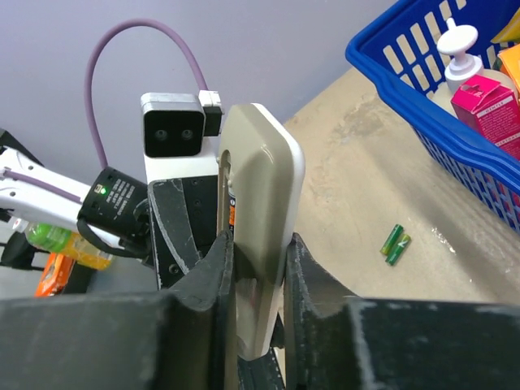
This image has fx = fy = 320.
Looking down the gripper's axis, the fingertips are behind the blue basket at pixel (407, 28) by 26.1 cm.
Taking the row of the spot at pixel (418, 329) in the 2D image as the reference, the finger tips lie above it.
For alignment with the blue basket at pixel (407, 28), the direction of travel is right.
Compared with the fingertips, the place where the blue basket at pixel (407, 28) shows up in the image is higher.
